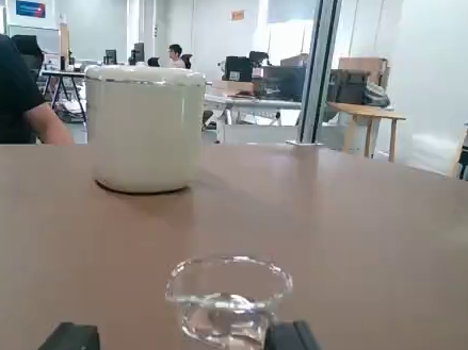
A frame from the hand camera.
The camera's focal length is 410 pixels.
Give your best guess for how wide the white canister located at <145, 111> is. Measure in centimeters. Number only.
12.8
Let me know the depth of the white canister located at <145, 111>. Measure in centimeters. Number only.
43.5
